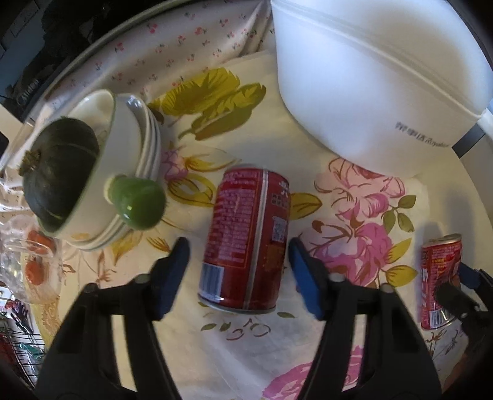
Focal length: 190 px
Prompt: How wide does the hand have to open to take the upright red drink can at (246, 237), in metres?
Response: 0.046 m

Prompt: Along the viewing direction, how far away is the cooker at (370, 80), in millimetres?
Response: 65 mm

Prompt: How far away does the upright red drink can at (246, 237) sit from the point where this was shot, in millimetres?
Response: 96 mm

